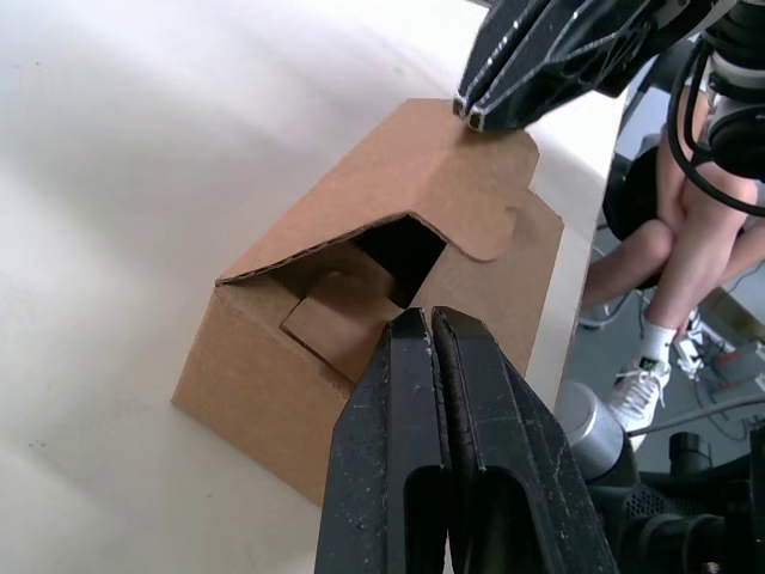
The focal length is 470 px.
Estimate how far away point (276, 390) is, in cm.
10.7
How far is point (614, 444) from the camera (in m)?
0.370
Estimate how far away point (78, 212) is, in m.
0.149
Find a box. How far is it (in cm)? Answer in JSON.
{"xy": [426, 218], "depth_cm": 9.3}
